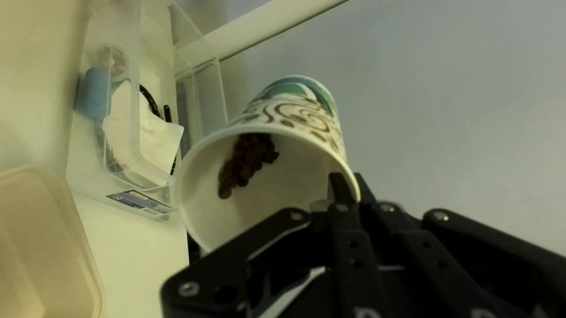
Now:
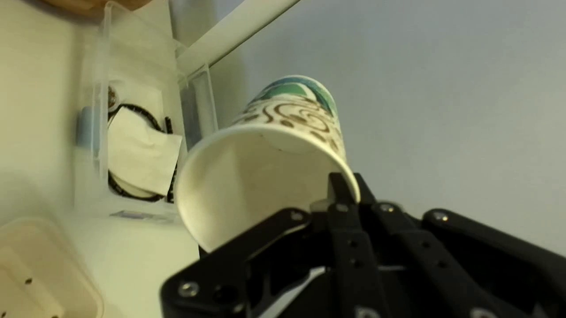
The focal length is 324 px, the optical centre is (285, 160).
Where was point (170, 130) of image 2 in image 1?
[170, 120]
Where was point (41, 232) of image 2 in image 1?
[47, 193]
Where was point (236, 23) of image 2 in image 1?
[246, 27]
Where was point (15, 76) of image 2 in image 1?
[15, 12]
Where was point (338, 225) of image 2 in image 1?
on the gripper
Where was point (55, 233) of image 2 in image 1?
[64, 199]
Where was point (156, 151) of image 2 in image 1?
[155, 138]
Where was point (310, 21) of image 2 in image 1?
[324, 38]
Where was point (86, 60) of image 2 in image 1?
[91, 22]
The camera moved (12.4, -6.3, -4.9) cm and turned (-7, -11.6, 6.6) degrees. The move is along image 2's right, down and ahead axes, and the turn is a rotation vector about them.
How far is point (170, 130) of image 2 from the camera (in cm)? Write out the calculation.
Same point in image 1: (170, 120)
Lens distortion: small
Corrected for the turn = (170, 120) rotated by (7, 11.6, -6.6) degrees = (232, 92)
Disparity in x = 232 − 170 = 62 px
Pixels from centre = 232 − 285 = -53 px
Depth = (focal length × move right − pixels from centre × move ahead) ÷ disparity = (324 × 12.4 − (-53) × (-4.9)) ÷ 62 = (4017.6 − 259.7) ÷ 62 = 3757.9 ÷ 62 = 60.6 cm
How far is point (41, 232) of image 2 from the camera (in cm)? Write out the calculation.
Same point in image 1: (47, 193)
Lens distortion: small
Corrected for the turn = (47, 193) rotated by (7, 11.6, -6.6) degrees = (140, 172)
Disparity in x = 140 − 41 = 99 px
Pixels from centre = 140 − 285 = -145 px
Depth = (focal length × move right − pixels from centre × move ahead) ÷ disparity = (324 × 12.4 − (-145) × (-4.9)) ÷ 99 = (4017.6 − 710.5) ÷ 99 = 3307.1 ÷ 99 = 33.4 cm
